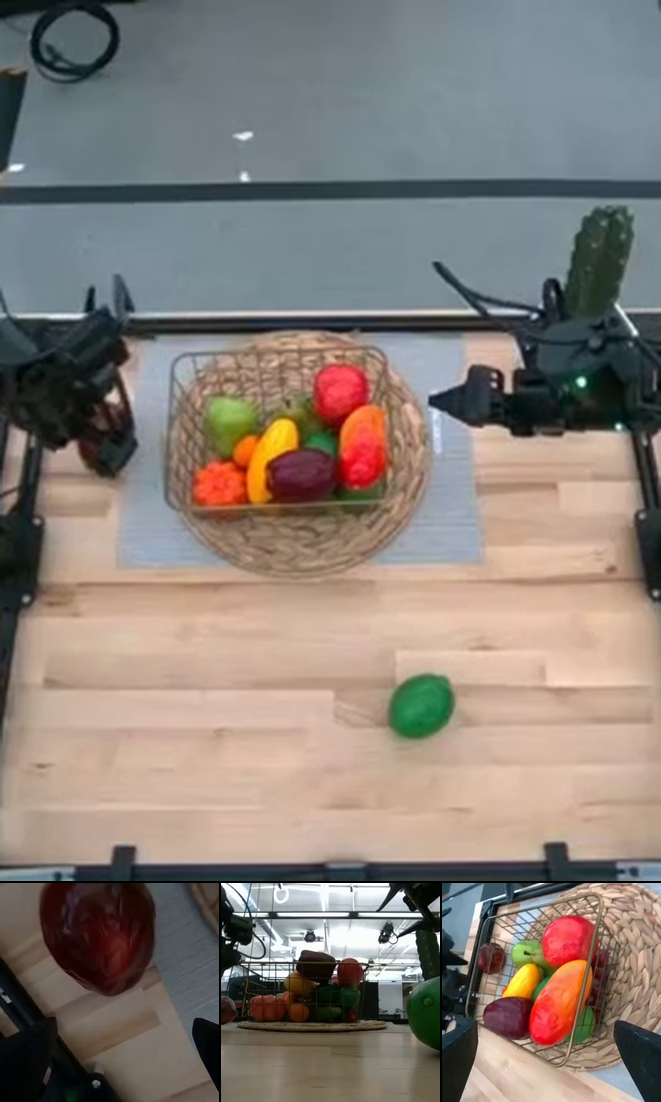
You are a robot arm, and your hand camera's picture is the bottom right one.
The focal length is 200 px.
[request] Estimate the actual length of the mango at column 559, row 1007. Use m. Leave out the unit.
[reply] 0.109
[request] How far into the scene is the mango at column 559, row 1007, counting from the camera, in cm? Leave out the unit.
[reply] 23.6
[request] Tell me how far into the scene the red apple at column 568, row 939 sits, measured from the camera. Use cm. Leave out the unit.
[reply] 26.0
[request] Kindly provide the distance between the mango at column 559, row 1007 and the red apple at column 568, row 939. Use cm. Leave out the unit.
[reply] 9.3
